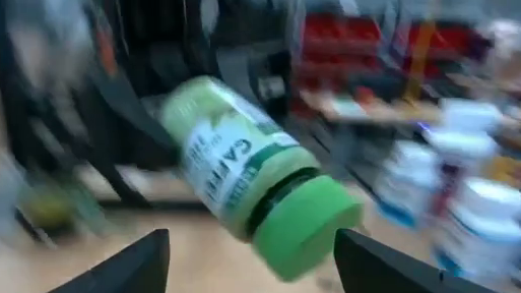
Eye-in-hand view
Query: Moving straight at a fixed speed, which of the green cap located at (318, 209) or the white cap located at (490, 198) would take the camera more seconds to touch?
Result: the white cap
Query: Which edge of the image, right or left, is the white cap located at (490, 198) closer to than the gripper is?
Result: right
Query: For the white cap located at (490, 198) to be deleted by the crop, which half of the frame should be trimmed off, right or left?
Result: right
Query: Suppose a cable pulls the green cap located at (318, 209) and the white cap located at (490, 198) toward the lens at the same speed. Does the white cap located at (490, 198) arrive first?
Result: no
